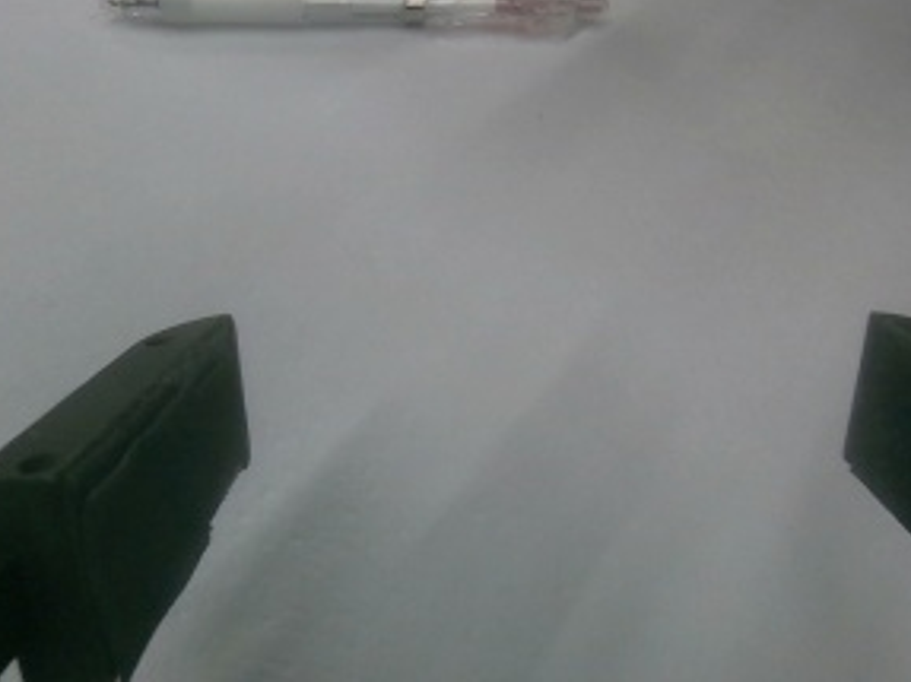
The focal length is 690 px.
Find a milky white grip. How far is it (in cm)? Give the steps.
Pixel: (195, 1)
Edge pixels: (160, 3), (299, 3)
Apparent size = 299 - 160 = 139 px
Actual size ≈ 3.8 cm
Distance from the camera = focal length × actual size / apparent size = 690 × 3.8 / 139 = 18.9 cm
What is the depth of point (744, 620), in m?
0.126
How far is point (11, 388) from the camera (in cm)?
12.9
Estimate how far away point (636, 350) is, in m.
0.155
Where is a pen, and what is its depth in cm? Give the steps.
Pixel: (518, 7)
Edge pixels: (103, 3), (604, 10)
Apparent size = √((604 - 103)² + (10 - 3)²) = 501 px
Actual size ≈ 15.1 cm
Distance from the camera = focal length × actual size / apparent size = 690 × 15.1 / 501 = 20.8 cm
